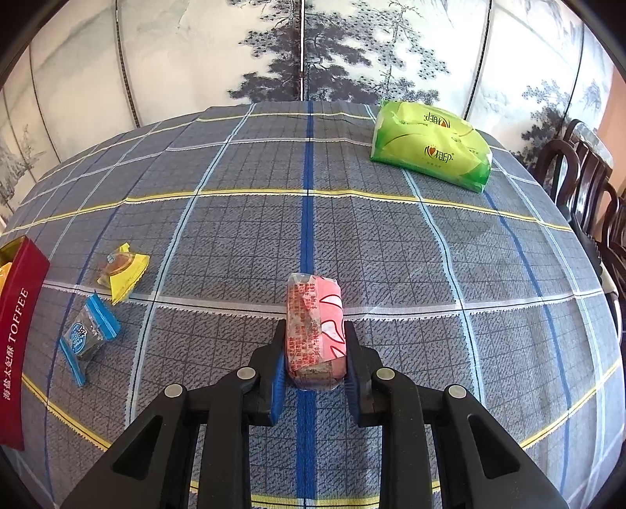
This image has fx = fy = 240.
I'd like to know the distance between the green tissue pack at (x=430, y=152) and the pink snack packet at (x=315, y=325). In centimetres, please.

20.5 cm

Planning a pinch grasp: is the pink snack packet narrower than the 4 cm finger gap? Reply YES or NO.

YES

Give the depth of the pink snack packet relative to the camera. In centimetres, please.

9.9 cm

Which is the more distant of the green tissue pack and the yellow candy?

the green tissue pack

